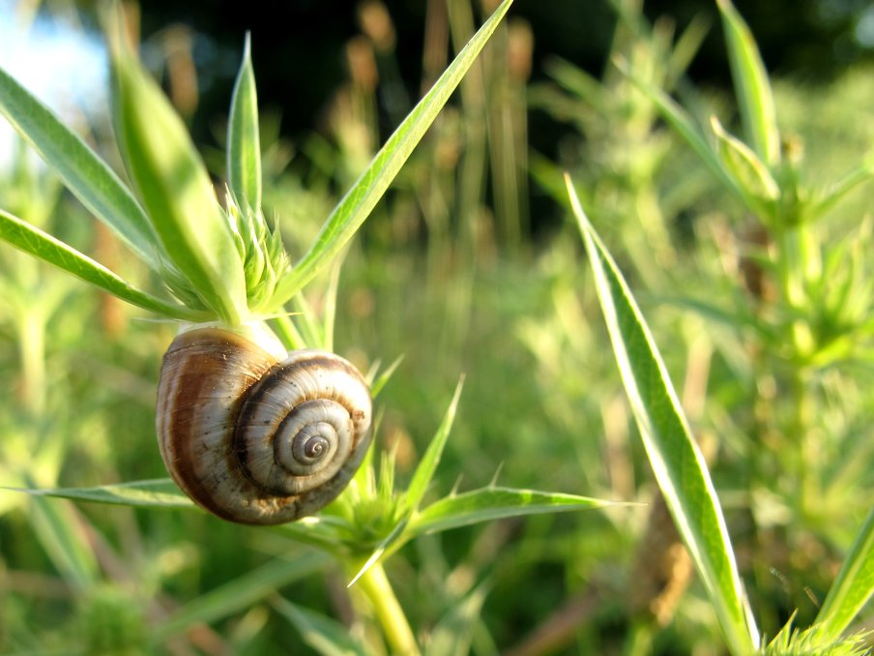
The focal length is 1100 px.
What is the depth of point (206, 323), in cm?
8.2
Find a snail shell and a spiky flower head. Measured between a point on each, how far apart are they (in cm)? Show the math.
Snail shell: pixel (259, 425), depth ≈ 8.2 cm
Spiky flower head: pixel (256, 249), depth ≈ 7.9 cm
Offset in the image plane ≈ 1.3 cm
Depth offset = 8.2 - 7.9 = 0.3 cm
Total distance = √(offset in the image plane² + depth offset²) = √(1.3² + 0.3²) = 1.3 cm
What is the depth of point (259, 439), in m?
0.082
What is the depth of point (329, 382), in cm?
8.3
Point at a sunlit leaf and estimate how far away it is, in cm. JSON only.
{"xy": [670, 449], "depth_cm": 8.9}
